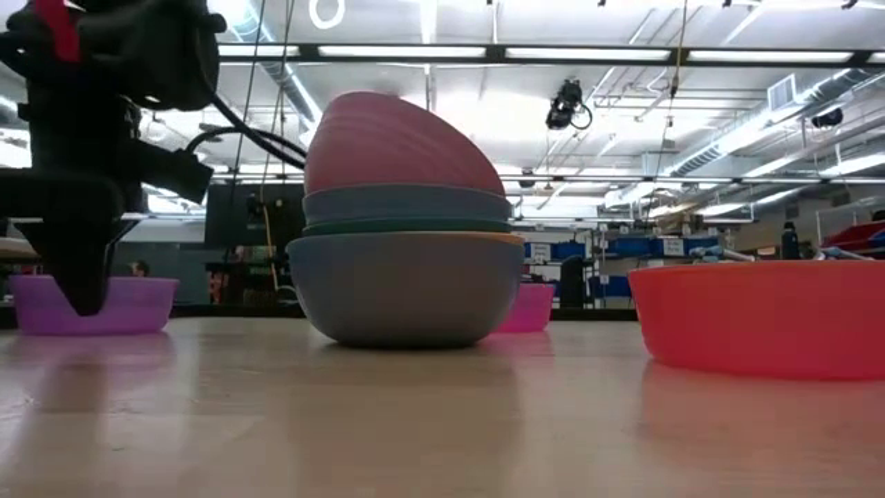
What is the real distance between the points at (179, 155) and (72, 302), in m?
0.13
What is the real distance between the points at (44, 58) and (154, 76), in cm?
8.6
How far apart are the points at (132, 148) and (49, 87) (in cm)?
5.7
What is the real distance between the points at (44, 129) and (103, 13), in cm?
8.8
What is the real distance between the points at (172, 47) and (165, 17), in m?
0.02
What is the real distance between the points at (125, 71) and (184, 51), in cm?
3.7
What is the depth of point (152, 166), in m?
0.33
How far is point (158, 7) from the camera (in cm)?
27.5
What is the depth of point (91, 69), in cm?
30.9
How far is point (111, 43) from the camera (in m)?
0.28
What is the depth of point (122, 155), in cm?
31.9
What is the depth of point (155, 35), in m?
0.27
